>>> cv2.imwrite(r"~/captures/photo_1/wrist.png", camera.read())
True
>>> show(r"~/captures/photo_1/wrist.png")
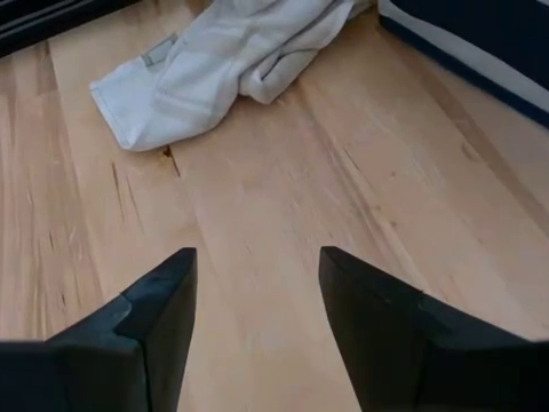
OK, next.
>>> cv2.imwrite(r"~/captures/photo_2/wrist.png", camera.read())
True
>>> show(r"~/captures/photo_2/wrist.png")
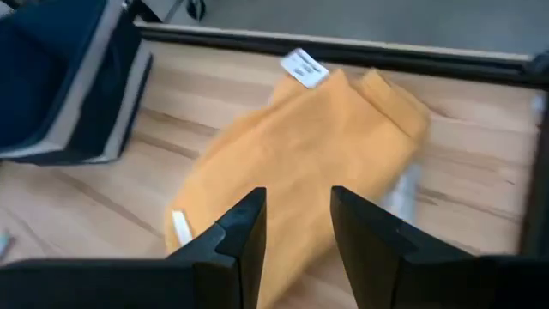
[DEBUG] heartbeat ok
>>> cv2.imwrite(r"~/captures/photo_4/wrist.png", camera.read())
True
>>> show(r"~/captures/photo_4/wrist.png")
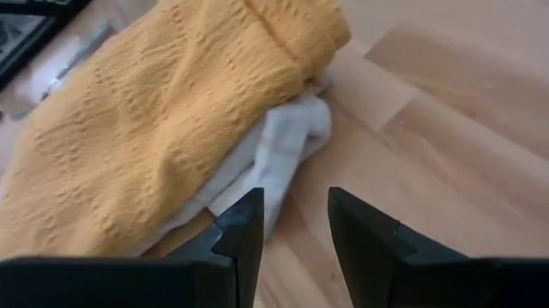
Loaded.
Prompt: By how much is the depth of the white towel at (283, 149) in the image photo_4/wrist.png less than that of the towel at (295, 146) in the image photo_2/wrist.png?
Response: 5.3 inches.

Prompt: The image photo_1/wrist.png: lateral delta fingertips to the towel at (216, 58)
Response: Left: 0.7 inches.

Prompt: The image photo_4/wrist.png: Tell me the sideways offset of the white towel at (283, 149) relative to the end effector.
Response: Left: 0.2 inches.

